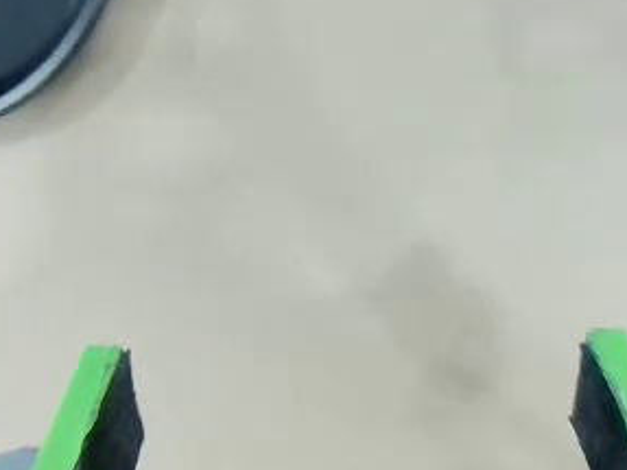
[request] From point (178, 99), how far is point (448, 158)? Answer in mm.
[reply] 80 mm or so.
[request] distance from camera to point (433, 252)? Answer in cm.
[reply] Close to 22.0 cm.
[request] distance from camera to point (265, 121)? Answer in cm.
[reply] I'd say 22.4 cm.
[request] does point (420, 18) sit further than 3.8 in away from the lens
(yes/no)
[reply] yes
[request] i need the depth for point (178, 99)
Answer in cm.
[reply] Maybe 22.7 cm.
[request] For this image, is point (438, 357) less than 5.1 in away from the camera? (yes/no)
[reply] no
